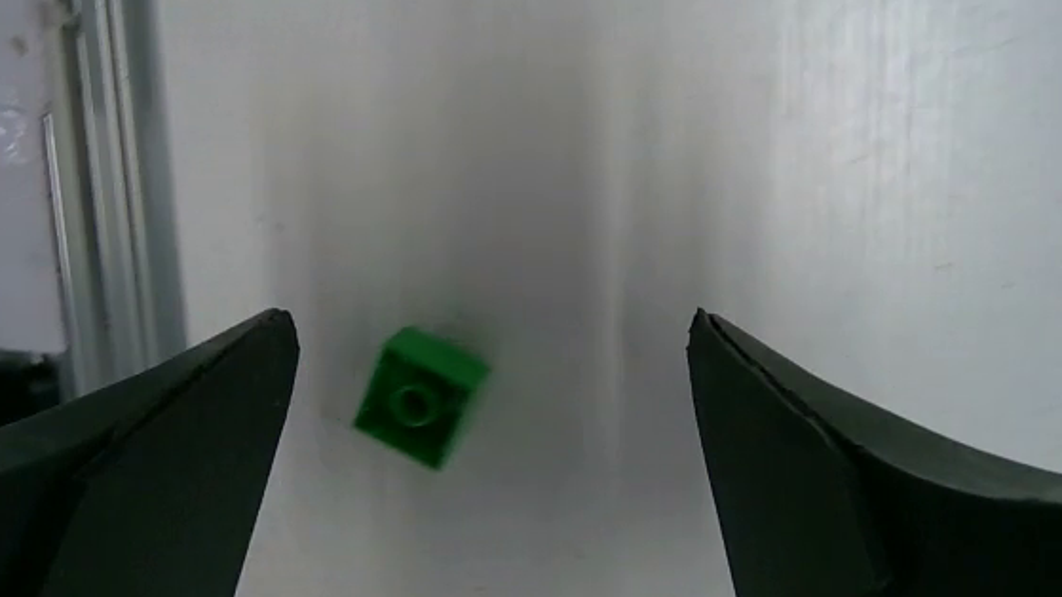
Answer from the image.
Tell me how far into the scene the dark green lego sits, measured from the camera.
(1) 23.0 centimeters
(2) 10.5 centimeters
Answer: (1)
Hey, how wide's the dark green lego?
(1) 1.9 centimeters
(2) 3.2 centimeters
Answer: (2)
